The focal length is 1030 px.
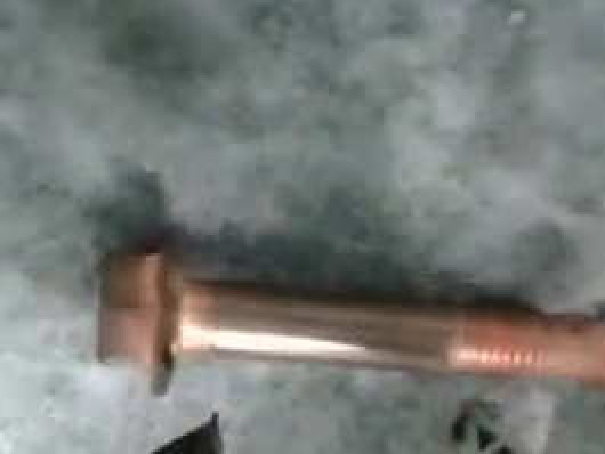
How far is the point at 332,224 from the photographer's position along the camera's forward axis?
13.4cm

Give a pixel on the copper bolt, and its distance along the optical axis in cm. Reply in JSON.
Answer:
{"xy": [382, 334], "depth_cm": 13.2}

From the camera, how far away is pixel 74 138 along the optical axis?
128 millimetres

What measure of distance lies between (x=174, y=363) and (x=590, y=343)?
55 millimetres

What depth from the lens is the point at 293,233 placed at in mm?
134

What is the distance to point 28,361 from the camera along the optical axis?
13.6cm

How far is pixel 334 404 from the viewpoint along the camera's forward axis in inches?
5.61

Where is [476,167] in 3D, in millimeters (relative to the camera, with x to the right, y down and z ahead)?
(22, -7, 134)

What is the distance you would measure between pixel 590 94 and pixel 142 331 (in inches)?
2.48

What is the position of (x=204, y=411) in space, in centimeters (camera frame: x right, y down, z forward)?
(-1.4, 2.6, 14.1)

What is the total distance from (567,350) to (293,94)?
49mm

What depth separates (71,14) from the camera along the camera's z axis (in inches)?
4.89

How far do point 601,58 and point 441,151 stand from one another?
0.022m

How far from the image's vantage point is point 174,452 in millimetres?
124

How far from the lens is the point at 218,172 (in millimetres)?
131
